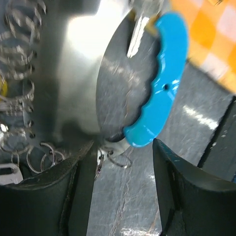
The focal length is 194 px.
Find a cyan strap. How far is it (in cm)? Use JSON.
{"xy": [160, 83], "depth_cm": 16.8}
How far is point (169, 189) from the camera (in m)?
0.09
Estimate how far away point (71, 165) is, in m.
0.09
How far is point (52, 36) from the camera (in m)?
0.14
